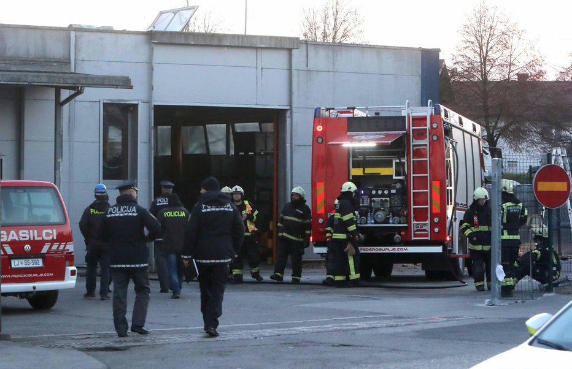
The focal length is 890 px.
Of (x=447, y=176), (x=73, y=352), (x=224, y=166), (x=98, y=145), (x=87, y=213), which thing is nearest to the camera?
(x=73, y=352)

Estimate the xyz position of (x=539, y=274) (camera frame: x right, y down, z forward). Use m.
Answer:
(4.01, 1.43, 14.03)

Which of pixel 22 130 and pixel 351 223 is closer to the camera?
pixel 351 223

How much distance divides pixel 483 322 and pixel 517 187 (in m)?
4.20

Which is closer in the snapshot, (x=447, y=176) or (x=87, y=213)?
(x=87, y=213)

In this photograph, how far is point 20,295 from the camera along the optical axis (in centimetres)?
1180

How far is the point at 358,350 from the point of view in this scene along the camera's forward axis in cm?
855

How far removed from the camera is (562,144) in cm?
4278

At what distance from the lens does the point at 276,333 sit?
9.88 m

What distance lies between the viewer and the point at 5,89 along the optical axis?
742 inches

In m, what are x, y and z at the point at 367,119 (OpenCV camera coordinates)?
(1.47, -1.19, 16.06)

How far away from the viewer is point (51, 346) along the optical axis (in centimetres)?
889

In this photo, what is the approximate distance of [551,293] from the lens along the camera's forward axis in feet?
44.7

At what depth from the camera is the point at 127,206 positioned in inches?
390

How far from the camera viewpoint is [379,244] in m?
16.2

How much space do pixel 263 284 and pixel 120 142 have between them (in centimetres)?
539

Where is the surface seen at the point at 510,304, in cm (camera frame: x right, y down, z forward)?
(320, 172, 1264)

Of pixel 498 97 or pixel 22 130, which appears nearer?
pixel 22 130

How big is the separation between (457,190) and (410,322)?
6980 mm

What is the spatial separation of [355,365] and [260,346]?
1.34m

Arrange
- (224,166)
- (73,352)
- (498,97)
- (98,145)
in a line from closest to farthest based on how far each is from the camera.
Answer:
(73,352) → (98,145) → (224,166) → (498,97)

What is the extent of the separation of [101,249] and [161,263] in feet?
3.51

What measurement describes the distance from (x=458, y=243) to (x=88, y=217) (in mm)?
7218
